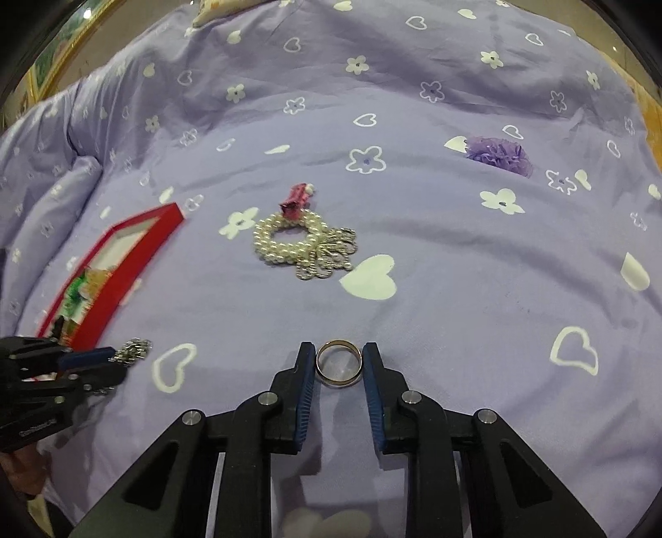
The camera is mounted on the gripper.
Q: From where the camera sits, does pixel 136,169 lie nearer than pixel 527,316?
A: No
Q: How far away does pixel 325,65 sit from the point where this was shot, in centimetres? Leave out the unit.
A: 34.4
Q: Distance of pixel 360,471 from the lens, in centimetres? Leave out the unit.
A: 8.3
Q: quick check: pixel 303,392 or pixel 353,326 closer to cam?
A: pixel 303,392
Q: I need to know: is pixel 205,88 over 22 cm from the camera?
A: Yes
